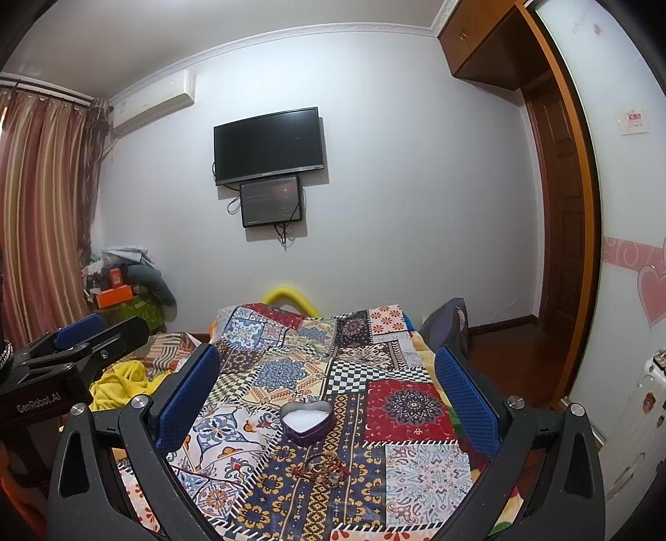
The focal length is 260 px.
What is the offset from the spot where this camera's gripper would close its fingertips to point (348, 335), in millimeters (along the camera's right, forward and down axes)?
(87, 817, 186)

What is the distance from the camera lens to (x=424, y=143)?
148.3 centimetres

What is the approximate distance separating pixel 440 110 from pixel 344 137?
0.75 meters

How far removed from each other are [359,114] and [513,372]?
1977 millimetres

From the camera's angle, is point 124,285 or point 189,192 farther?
point 189,192

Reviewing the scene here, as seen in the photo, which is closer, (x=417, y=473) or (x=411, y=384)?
(x=417, y=473)

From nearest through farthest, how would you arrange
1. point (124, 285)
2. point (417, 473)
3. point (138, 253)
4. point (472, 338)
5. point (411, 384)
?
1. point (417, 473)
2. point (411, 384)
3. point (124, 285)
4. point (138, 253)
5. point (472, 338)

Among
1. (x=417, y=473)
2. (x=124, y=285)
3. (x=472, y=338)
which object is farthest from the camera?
(x=472, y=338)

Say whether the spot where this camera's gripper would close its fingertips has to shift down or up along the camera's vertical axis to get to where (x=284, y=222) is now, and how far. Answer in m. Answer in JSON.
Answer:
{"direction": "up", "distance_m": 0.372}

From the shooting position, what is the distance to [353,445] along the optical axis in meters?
0.34

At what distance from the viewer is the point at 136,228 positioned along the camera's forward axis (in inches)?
65.82

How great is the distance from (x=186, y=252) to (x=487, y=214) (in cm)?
220.8

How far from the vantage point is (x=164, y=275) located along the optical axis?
5.705 ft

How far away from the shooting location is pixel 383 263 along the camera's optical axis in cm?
166.0

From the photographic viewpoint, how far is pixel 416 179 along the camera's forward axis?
1.54 metres

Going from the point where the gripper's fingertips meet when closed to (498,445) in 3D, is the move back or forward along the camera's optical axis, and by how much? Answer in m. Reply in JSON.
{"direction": "back", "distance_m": 0.073}

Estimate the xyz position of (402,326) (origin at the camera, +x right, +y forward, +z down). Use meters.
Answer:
(0.284, 0.904, 0.186)

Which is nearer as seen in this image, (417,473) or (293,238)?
(417,473)

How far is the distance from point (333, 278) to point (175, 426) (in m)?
1.63

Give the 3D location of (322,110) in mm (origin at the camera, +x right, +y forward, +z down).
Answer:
(-13, 1469, -1109)

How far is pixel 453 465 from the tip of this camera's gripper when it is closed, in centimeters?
31.9

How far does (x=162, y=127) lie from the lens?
1.51m

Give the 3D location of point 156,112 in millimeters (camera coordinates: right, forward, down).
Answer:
(-1373, 1442, -1330)

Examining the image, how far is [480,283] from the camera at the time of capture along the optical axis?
166.3cm

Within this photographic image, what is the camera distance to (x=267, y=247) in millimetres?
1674

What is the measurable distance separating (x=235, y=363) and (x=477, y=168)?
1.88m

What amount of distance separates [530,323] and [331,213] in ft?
6.40
